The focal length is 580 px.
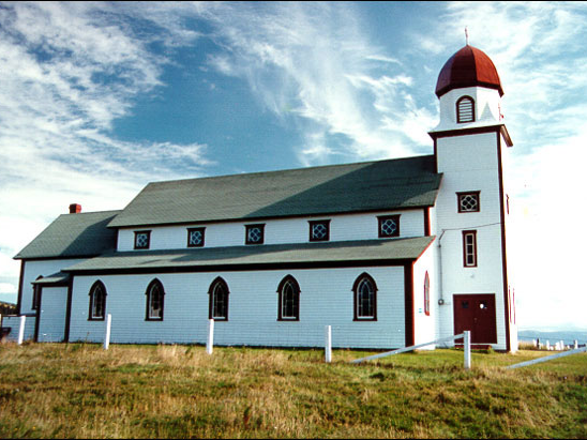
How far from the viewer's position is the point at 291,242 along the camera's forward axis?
101ft

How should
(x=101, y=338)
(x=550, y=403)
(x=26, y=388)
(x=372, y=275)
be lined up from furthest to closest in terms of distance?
(x=101, y=338) > (x=372, y=275) > (x=550, y=403) > (x=26, y=388)

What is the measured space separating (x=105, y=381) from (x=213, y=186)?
23.9 m

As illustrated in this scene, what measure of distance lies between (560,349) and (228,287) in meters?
19.6

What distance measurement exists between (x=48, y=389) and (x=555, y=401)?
426 inches

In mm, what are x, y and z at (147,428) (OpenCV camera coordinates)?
(-2798, 3998, 11117)

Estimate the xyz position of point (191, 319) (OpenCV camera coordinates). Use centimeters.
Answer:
(-513, 500, 2914)

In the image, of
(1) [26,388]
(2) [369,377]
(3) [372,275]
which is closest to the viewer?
(1) [26,388]

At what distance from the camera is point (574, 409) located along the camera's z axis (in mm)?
11687

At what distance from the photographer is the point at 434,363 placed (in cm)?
1947

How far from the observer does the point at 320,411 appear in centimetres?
1284

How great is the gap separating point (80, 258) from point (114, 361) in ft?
72.2

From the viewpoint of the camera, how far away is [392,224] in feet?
95.7

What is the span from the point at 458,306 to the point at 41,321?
909 inches

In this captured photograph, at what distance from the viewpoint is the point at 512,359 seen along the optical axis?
72.7 ft

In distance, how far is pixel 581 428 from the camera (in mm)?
10354

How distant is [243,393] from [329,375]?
3.27 m

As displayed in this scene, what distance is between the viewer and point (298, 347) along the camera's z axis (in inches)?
1041

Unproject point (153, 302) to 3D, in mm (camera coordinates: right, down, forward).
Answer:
(-7304, 4311, 30354)

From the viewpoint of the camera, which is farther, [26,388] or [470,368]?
[470,368]

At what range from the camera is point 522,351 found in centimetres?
2891

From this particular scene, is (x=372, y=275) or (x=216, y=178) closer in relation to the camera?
(x=372, y=275)

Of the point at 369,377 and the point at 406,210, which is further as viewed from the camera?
the point at 406,210
